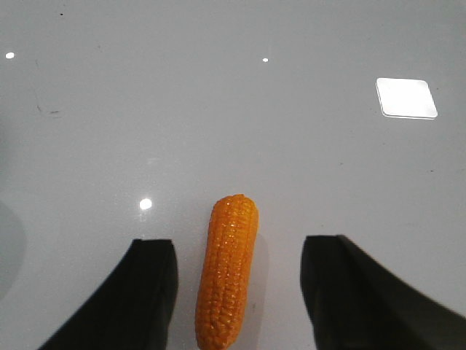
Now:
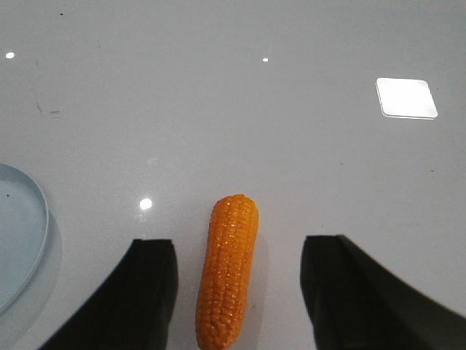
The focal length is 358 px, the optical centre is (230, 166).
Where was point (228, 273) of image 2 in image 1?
[227, 273]
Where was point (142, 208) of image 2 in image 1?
[142, 208]
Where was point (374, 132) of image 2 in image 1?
[374, 132]
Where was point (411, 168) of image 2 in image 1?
[411, 168]
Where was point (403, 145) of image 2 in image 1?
[403, 145]
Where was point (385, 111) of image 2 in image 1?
[385, 112]
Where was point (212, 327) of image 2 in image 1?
[211, 327]
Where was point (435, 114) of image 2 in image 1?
[435, 114]
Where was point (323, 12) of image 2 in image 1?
[323, 13]
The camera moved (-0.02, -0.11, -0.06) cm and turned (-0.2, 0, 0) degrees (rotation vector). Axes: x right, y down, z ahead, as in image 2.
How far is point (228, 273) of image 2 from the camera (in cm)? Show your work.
Match in image 1: (227, 273)
Lens distortion: small
Without the rotation = (227, 273) rotated by (0.2, 0, 0) degrees = (227, 272)
Disparity in x = 227 - 228 = -1 px, too small to triangulate
Depth ≈ 28.9 cm
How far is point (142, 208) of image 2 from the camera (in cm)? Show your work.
Match in image 1: (142, 208)
Lens distortion: small
Without the rotation = (142, 208) rotated by (0.2, 0, 0) degrees = (142, 207)
Disparity in y = 207 - 208 = -1 px, too small to triangulate
Depth ≈ 37.1 cm
